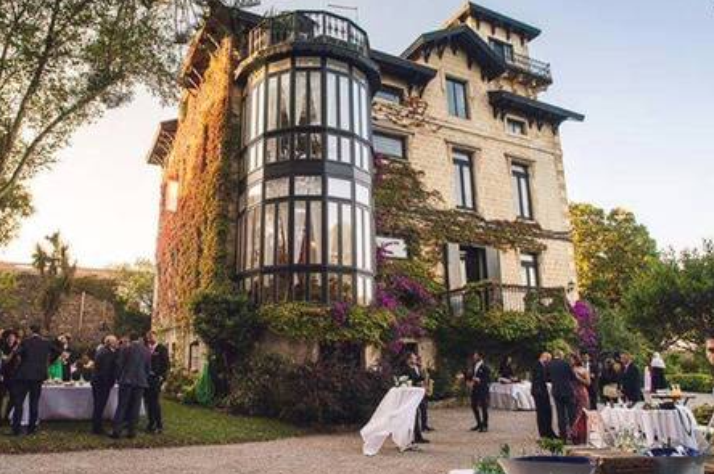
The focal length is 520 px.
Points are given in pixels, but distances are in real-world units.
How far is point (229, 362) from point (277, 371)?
2.55 meters

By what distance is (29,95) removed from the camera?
32.9 ft

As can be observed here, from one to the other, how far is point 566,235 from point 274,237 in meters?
14.0

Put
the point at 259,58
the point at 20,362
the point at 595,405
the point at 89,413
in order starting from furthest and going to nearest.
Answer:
the point at 259,58 > the point at 595,405 > the point at 89,413 > the point at 20,362

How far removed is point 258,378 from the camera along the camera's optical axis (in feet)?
42.9

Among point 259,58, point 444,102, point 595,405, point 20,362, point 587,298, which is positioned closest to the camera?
point 20,362

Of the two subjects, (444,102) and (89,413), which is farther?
(444,102)

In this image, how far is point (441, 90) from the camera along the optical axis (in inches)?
871

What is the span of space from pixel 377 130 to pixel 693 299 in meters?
18.8

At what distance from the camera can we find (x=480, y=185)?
21.9 metres

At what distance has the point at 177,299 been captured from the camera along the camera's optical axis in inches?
781

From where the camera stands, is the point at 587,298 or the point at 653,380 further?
the point at 587,298

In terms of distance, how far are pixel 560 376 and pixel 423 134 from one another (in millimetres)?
12394

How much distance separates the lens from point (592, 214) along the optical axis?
39562 mm

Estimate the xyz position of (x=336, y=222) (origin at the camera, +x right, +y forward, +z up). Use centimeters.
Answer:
(-64, 1557, 44)

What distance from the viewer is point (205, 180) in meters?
18.6

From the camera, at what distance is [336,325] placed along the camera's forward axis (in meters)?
14.4

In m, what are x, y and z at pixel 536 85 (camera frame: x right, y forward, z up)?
(8.48, 25.71, 7.25)

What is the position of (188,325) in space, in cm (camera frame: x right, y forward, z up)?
(-586, 1755, -307)

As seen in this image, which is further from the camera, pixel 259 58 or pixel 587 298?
pixel 587 298

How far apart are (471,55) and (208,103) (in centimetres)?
1177

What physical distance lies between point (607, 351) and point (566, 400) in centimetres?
1287

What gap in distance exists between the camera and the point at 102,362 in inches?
374
